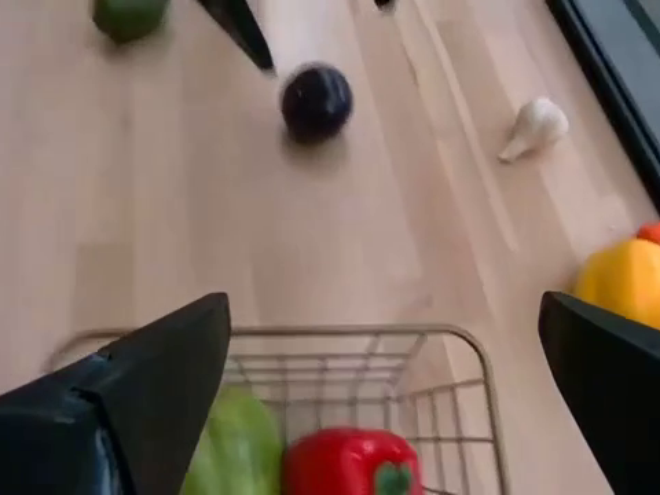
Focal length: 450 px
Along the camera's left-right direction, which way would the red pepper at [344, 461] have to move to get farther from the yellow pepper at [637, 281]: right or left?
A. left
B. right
A. left
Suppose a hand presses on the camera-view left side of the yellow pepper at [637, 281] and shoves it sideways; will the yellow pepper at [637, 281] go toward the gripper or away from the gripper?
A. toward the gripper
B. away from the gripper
B. away from the gripper
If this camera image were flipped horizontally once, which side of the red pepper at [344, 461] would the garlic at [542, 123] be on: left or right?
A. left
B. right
A. left
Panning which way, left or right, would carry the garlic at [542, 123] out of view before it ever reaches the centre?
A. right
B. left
B. left
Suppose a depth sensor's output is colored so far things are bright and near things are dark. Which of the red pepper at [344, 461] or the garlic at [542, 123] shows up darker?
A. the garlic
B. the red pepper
B. the red pepper
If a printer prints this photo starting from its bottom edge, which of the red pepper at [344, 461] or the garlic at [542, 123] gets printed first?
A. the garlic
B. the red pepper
B. the red pepper
